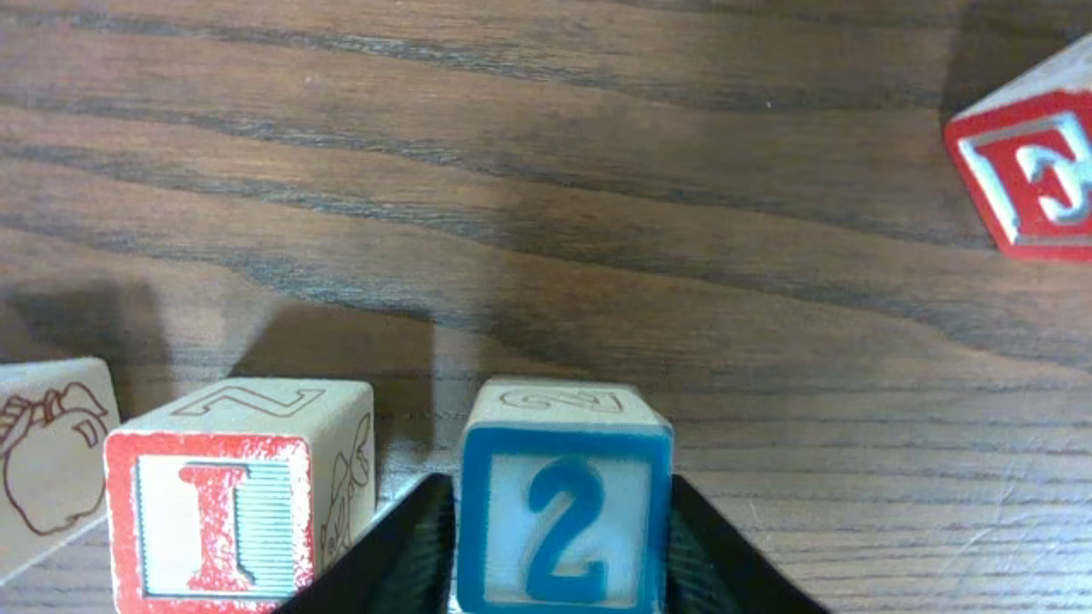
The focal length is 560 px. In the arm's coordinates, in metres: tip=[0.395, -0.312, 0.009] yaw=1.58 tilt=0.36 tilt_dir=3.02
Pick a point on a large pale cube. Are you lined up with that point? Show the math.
Large pale cube: pixel (58, 403)
Going straight down, the gripper lands at: (545, 503)
Gap right in the image ≈ -0.086 m
Gap up in the image ≈ 0.016 m
Image right, in the arm's axes = (cos(yaw), sin(yaw)) = (cos(1.58), sin(1.58)) = (-0.009, 1.000)
Image up, in the arm's axes = (-sin(yaw), cos(yaw)) = (-1.000, -0.009)
Move = gap right × image right + gap up × image up = -0.086 × (-0.009, 1.000) + 0.016 × (-1.000, -0.009) = (-0.015, -0.086) m
Target = tip + move = (0.395, -0.312) + (-0.015, -0.086) = (0.380, -0.398) m
Distance to move = √((-0.015)² + (-0.086)²) = 0.087 m
Lined up (within 0.02 m)? 0.087 ≥ 0.02, so no
